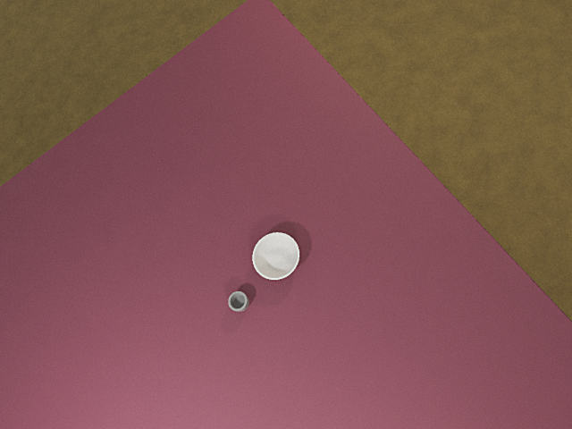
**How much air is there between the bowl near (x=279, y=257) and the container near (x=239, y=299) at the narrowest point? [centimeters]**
4.2

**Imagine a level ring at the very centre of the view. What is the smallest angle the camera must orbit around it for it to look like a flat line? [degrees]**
67

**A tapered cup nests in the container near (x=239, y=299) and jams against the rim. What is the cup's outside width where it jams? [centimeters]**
2.6

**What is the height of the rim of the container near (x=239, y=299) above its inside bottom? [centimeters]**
1.5

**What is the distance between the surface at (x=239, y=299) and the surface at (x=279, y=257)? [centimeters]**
10.0

